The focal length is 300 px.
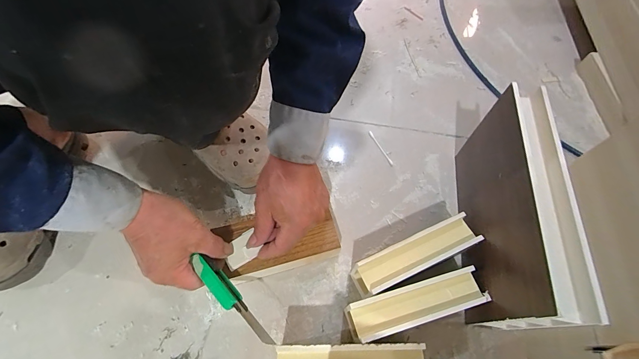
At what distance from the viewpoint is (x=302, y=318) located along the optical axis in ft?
1.271

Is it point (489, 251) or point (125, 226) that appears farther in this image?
point (489, 251)

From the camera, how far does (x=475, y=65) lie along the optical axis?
607 mm

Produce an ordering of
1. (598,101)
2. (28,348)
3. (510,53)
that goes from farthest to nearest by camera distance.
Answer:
(510,53) > (598,101) > (28,348)

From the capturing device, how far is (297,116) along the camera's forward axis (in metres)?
0.317

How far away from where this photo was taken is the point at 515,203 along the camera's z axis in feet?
1.069

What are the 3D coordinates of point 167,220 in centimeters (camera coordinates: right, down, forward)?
(-15.2, 4.1, 30.0)

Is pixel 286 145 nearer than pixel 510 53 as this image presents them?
Yes

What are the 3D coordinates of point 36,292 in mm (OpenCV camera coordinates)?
(-370, 148, 389)

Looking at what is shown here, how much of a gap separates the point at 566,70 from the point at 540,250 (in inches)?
21.02

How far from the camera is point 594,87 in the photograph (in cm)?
57.4

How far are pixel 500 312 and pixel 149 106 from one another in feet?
1.225

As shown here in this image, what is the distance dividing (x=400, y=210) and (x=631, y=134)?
267mm

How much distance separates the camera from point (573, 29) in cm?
65.5

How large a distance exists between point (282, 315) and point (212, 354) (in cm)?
9.4

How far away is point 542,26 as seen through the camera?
27.47 inches

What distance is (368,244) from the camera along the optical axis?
435 mm

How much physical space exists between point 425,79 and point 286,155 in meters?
0.403

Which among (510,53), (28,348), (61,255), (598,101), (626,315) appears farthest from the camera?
(510,53)

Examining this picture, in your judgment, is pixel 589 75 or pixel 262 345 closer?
pixel 262 345

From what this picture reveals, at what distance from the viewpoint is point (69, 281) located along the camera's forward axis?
39.9 centimetres

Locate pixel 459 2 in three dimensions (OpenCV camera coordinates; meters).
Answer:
(0.325, -0.411, 0.693)

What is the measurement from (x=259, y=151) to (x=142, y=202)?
19.5 centimetres
